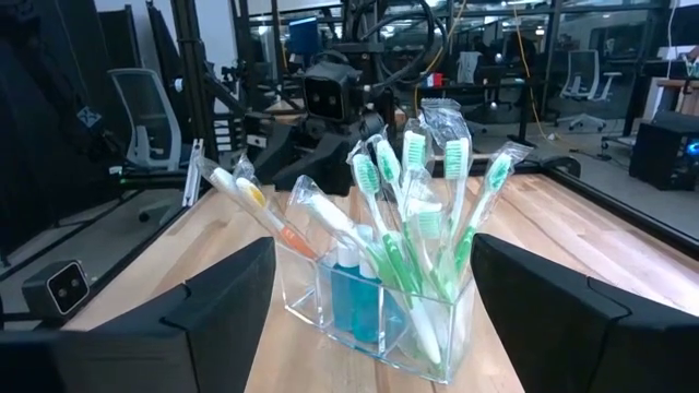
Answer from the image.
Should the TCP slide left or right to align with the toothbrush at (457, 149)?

right

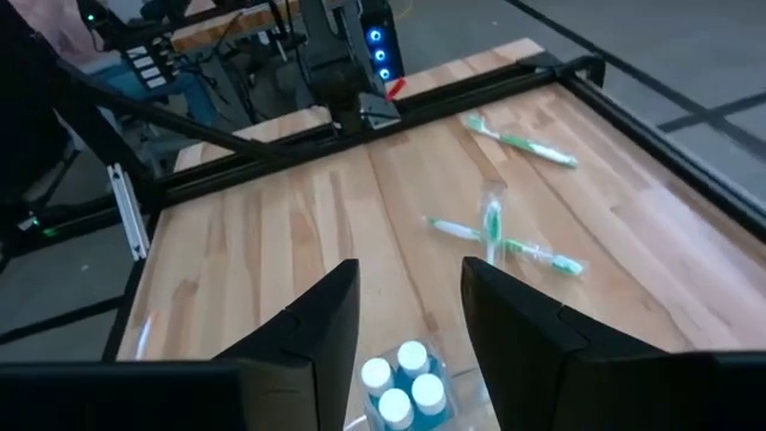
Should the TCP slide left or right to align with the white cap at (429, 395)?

right

